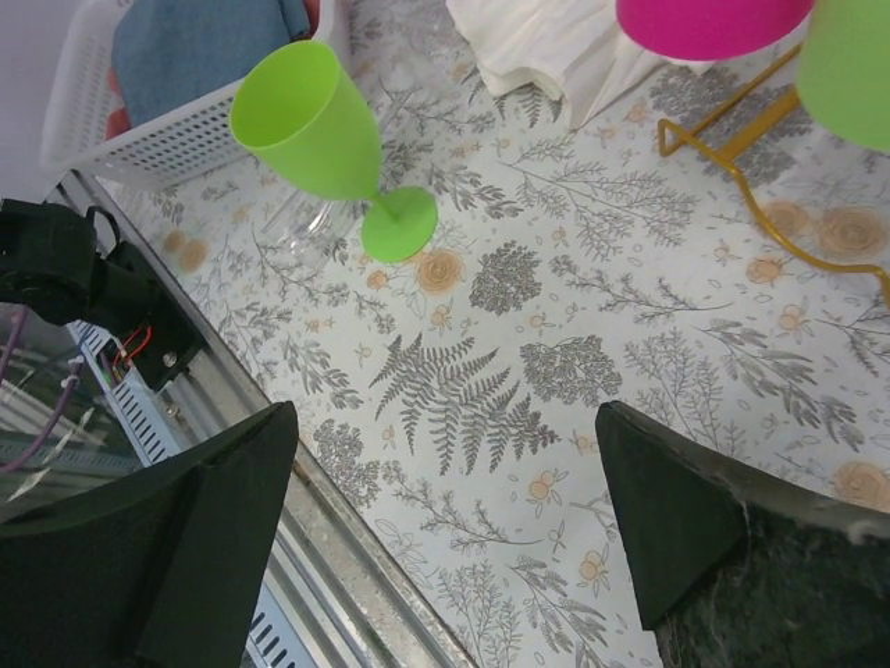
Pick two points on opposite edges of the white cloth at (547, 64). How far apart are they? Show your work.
True size: about 15.6 cm
Edges: (477, 64), (658, 64)
Size in the image = 658 - 477 = 181 px
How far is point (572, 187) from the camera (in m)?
0.434
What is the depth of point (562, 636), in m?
0.334
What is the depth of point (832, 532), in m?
0.059
